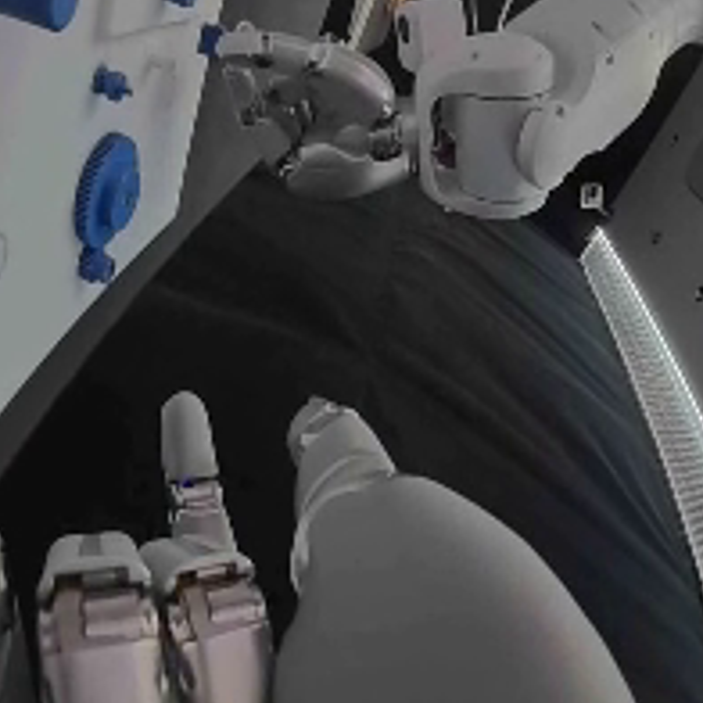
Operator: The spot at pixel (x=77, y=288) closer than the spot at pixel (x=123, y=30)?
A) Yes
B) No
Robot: B)
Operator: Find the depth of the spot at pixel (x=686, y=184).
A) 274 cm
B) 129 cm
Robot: A)
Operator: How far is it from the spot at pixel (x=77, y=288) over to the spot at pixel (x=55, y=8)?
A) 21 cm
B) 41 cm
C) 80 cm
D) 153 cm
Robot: A)
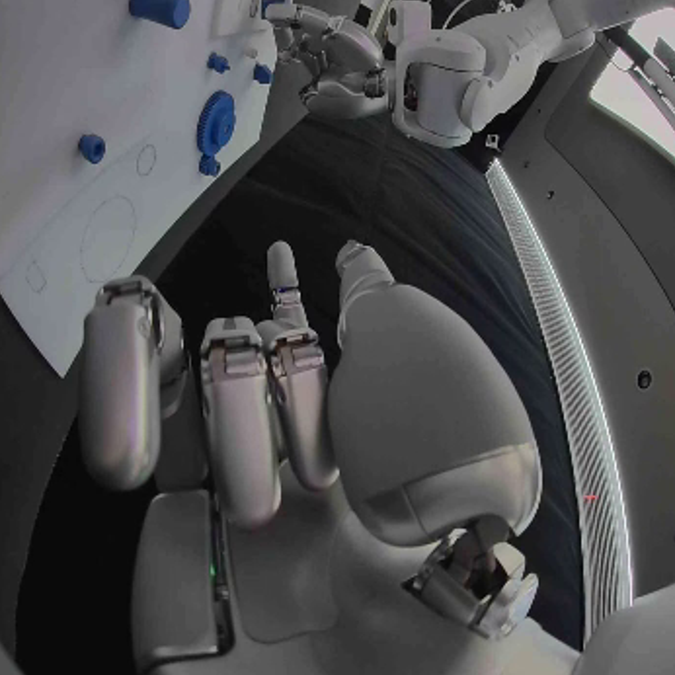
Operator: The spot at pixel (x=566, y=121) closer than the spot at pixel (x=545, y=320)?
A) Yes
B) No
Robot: B)
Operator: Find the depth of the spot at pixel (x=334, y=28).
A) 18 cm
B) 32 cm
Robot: A)
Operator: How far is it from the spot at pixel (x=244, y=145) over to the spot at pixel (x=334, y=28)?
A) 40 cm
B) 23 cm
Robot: B)
